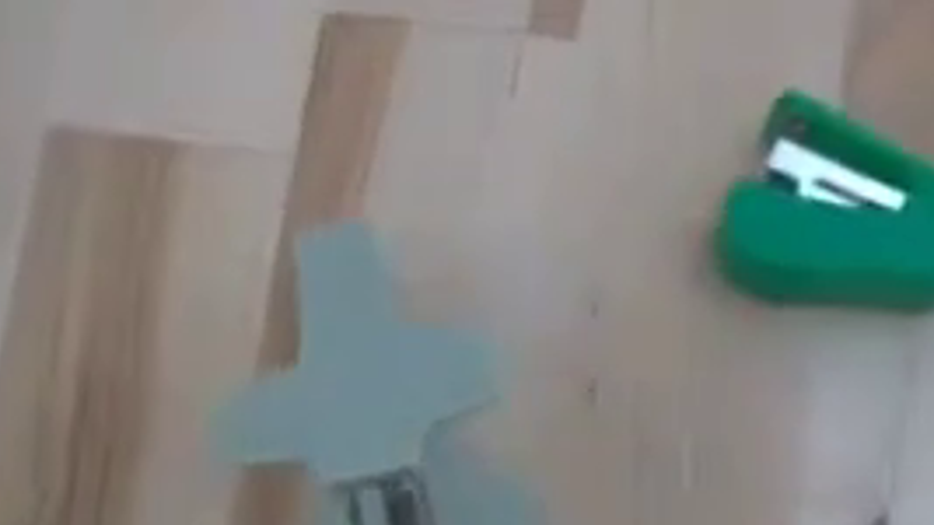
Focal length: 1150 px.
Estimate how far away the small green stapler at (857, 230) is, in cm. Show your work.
Actual size ≈ 2.6 cm
Opposite edges: (819, 307), (899, 147)
Apparent size = √((899 - 819)² + (307 - 147)²) = 179 px
Depth = focal length × actual size / apparent size = 1150 × 2.6 / 179 = 16.7 cm
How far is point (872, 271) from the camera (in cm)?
16.6
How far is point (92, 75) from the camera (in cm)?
19.2
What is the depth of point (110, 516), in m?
0.180
